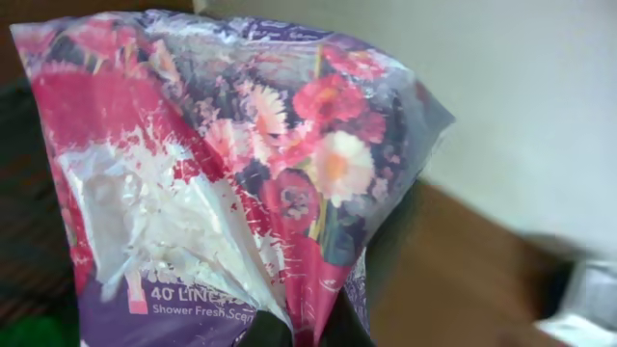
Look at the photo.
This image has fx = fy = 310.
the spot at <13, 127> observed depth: 0.26 m
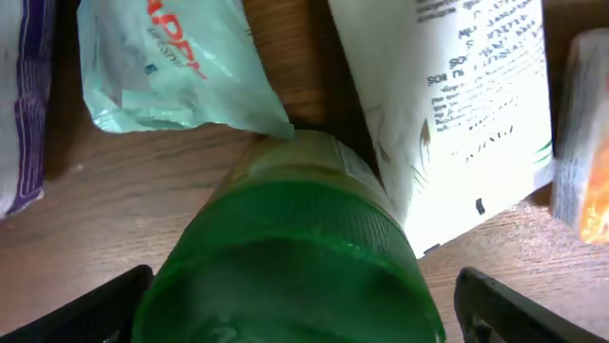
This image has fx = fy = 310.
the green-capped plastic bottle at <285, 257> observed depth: 0.06 m
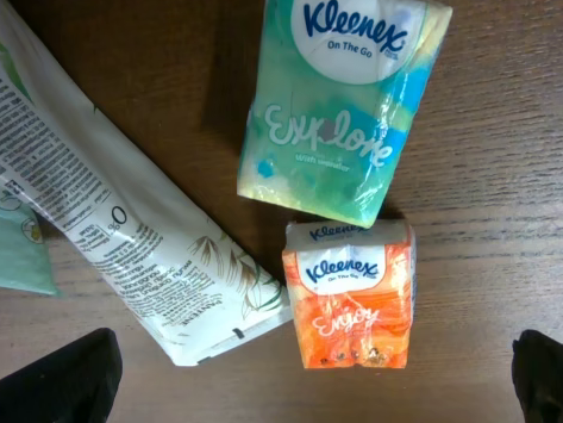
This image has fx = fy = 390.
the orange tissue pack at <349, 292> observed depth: 0.16 m
